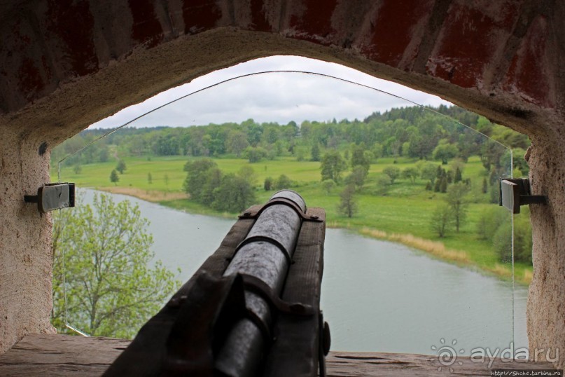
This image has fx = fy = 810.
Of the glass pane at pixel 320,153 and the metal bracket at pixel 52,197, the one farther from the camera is the glass pane.
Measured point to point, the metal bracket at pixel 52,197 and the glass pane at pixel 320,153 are 62.6 cm apart.
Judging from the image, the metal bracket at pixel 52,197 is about 8.0 cm long.
